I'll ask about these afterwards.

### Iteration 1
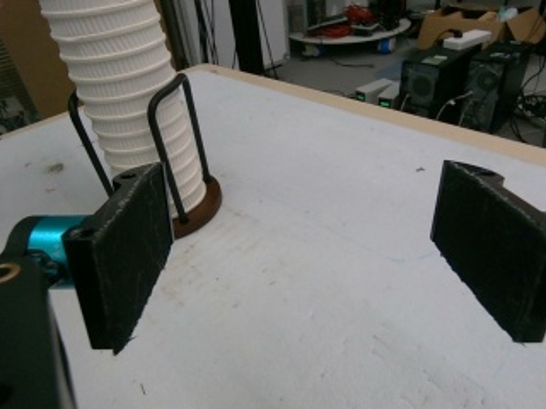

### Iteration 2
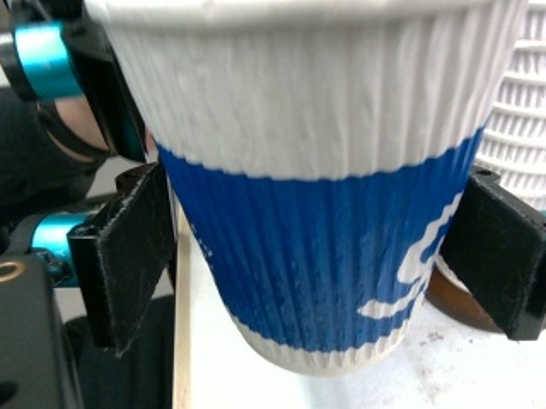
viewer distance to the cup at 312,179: 6.3 centimeters
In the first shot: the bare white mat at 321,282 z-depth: 27.4 centimeters
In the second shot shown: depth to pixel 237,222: 7.3 centimeters
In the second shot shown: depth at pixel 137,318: 8.2 centimeters
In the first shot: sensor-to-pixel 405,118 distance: 49.1 centimeters
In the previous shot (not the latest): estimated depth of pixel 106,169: 44.7 centimeters
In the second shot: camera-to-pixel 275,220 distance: 7.0 centimeters
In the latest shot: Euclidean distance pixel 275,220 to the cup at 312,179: 1.2 centimeters
